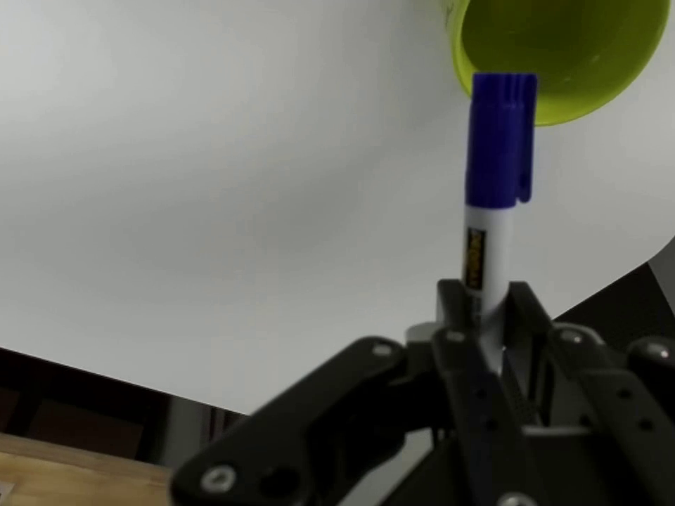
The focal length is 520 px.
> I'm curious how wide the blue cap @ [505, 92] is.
I'd put it at 1.9 cm.
